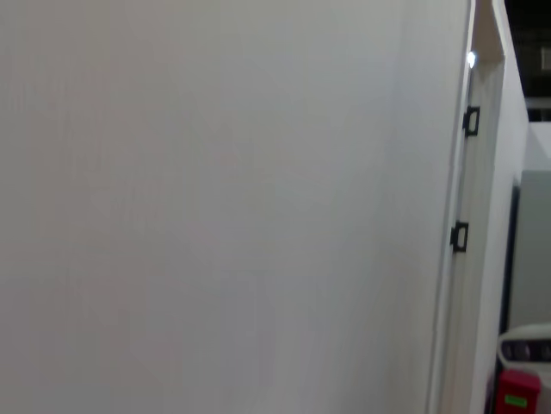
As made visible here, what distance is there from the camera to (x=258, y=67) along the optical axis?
337 millimetres

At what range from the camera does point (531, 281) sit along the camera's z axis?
146.0 cm

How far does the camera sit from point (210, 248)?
0.306m

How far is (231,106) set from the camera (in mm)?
313

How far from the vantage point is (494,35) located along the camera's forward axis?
0.950 meters

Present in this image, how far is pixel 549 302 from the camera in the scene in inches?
56.48

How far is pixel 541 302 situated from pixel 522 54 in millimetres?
2777

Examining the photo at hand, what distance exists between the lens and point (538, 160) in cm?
160.5

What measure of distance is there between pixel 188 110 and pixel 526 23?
3.986 meters

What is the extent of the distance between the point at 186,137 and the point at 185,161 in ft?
0.042

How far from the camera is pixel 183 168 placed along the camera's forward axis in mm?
279

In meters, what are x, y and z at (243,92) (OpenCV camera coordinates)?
(-0.016, -0.072, 0.323)

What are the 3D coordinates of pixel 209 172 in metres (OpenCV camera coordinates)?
(-0.034, -0.021, 0.300)

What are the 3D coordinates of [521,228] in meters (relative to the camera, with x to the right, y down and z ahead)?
(0.711, 0.052, 1.495)

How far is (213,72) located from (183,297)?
0.414 feet

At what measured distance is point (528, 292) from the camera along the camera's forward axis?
4.783 feet
